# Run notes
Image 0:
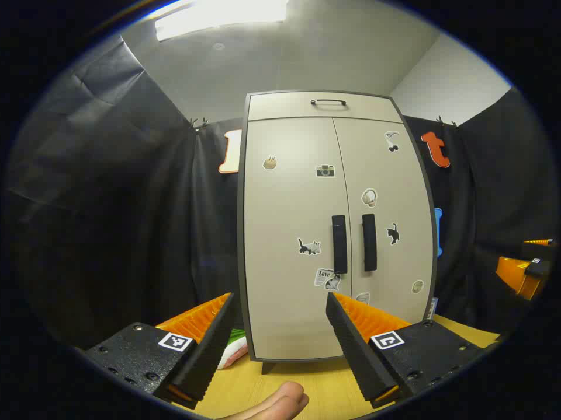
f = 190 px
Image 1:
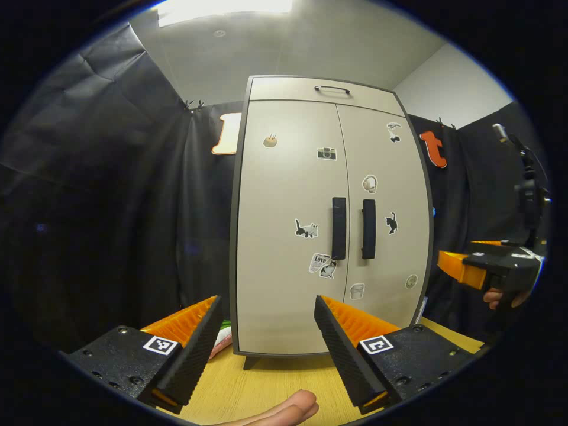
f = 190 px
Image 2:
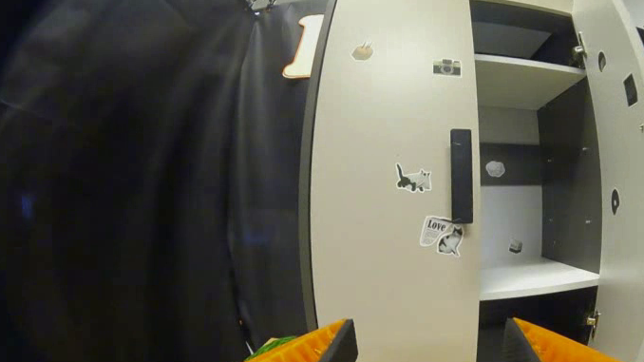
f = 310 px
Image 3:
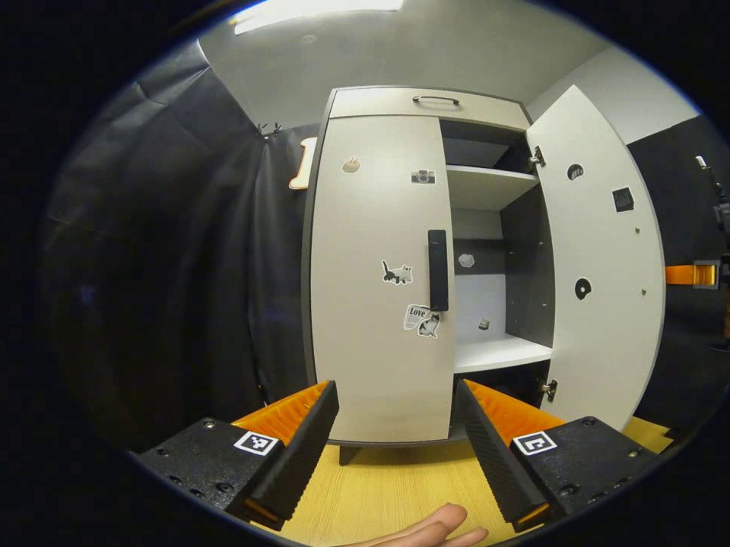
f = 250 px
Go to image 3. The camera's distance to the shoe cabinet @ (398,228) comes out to 16 inches.
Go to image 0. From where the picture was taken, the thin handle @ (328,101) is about 19 inches away.
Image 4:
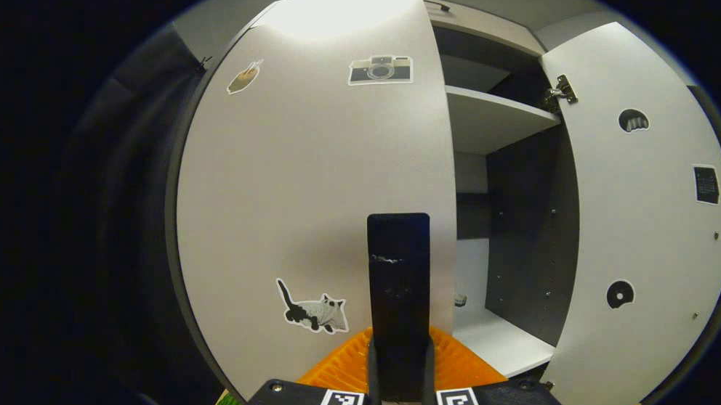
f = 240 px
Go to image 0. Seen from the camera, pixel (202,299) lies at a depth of 31 inches.
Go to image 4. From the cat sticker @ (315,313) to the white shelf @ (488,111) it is 13 inches.
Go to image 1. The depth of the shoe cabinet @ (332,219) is 15 inches.
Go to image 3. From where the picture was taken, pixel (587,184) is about 10 inches away.
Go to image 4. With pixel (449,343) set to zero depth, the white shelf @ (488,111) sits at 7 inches.
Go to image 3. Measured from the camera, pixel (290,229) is 34 inches away.
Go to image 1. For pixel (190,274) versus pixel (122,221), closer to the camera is pixel (122,221).
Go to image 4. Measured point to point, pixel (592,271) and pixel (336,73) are 15 inches apart.
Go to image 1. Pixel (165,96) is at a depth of 23 inches.
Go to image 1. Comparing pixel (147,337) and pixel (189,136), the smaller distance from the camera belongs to pixel (147,337).
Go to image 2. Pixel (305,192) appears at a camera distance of 17 inches.
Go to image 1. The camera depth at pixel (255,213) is 16 inches.
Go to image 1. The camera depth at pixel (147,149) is 22 inches.
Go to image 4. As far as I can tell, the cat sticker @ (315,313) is 6 inches from the camera.
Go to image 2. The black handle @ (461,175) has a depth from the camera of 14 inches.
